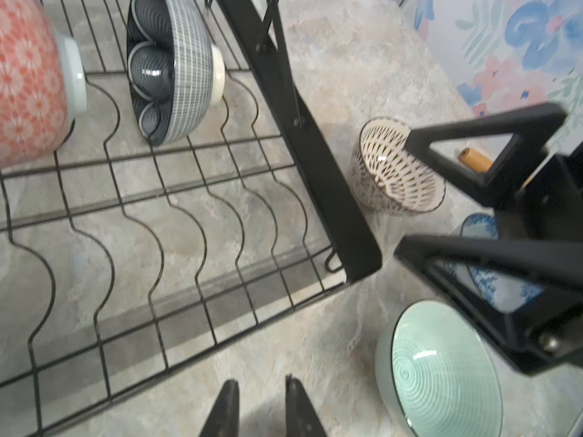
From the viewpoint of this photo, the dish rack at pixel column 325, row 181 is 27.7cm away.
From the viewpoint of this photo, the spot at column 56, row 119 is 16.9cm away.
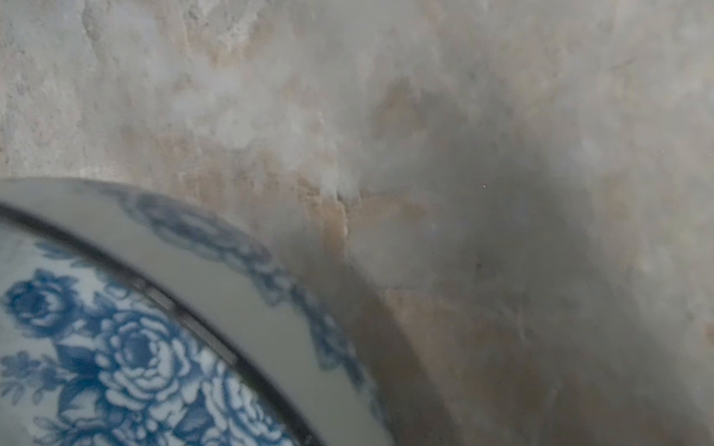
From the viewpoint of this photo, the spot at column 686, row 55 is 7.7cm away.
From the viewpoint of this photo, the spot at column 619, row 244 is 8.8cm away.
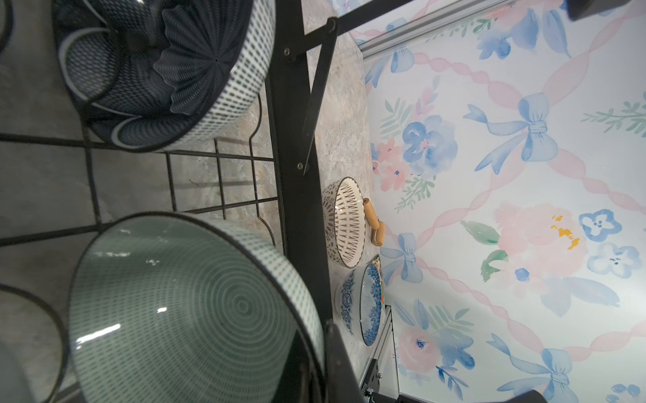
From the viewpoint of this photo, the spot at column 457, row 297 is 62.6cm away.
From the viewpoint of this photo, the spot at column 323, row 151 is 37.2cm away.
